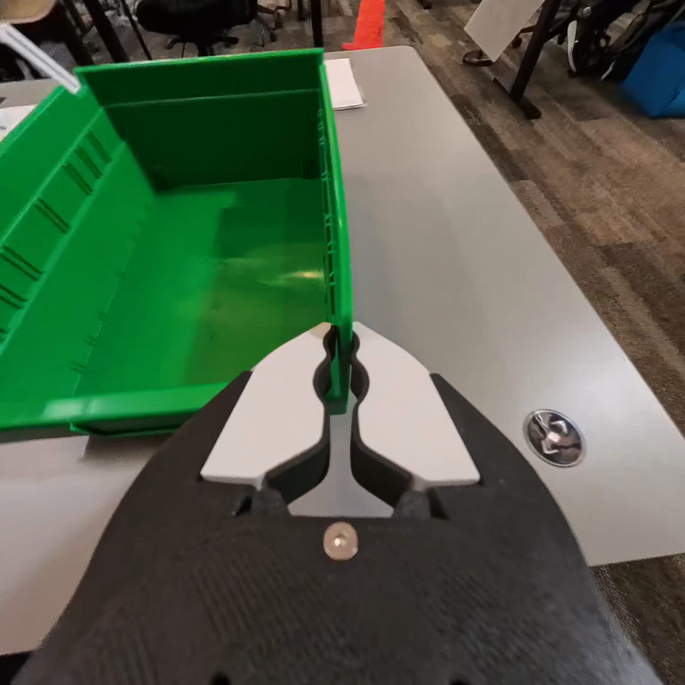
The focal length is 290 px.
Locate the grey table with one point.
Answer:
(463, 282)

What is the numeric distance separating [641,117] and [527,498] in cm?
273.4

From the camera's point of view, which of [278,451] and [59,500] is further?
[59,500]

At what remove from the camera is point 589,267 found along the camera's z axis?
114.3 centimetres

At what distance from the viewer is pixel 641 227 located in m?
1.24

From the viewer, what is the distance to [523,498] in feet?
0.20

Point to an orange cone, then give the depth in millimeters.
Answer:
[367, 22], 2118 millimeters

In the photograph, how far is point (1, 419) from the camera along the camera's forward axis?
0.444 feet

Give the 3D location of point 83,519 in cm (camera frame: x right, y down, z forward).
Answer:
(-15.0, 10.2, 16.6)

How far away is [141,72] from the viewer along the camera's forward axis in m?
0.24

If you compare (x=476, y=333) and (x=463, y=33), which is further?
(x=463, y=33)

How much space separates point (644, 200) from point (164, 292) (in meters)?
1.98

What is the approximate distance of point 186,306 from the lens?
23.5 cm

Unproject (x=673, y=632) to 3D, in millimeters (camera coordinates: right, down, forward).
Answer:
(726, 635, 630)

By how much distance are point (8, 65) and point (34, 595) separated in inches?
99.17

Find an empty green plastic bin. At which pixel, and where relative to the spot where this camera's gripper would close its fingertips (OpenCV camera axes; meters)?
[207, 282], offset (-0.116, -0.045, 0.102)

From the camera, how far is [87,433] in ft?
0.49

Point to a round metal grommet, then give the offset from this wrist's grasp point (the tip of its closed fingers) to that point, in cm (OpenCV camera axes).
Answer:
(554,437), offset (13.2, 6.6, 3.3)

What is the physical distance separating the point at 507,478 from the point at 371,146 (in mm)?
398

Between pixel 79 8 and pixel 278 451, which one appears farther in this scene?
pixel 79 8

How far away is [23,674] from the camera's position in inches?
1.56
